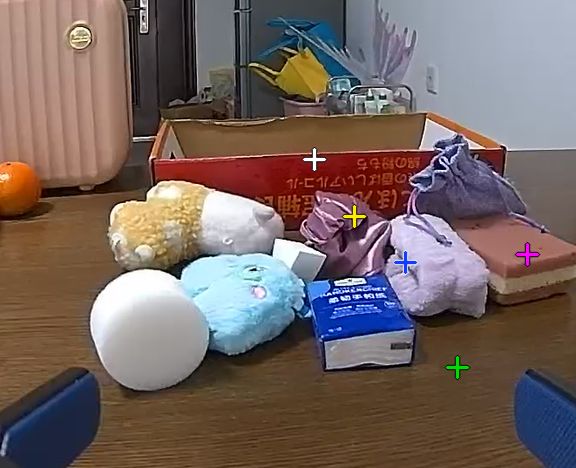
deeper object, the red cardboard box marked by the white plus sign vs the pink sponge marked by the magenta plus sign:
The red cardboard box
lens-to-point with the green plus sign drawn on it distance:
36.0 cm
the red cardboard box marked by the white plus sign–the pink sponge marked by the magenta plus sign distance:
21.3 cm
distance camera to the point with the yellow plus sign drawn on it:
44.5 cm
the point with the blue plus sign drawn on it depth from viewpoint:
43.0 cm
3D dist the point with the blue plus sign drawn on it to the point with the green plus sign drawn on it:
9.3 cm
